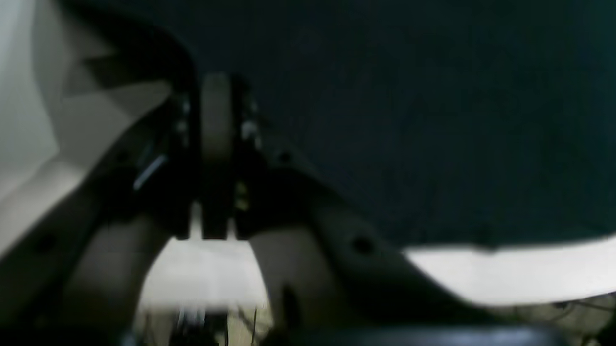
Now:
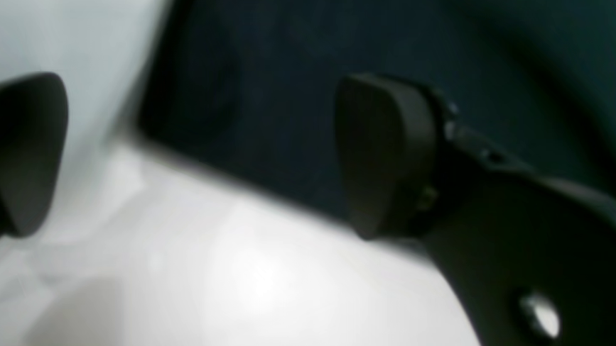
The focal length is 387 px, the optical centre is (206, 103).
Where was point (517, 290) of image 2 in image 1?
on the gripper
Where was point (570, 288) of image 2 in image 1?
on the gripper
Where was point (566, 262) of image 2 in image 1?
on the gripper
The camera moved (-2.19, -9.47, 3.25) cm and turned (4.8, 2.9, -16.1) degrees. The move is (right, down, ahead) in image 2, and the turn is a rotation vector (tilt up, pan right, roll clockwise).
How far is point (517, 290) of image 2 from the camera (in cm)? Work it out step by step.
Match in image 1: it moves with the camera, so can't triangulate
Depth by eye ≈ 5.8 cm
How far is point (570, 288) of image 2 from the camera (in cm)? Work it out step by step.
Match in image 1: it moves with the camera, so can't triangulate
Depth by eye ≈ 5.0 cm
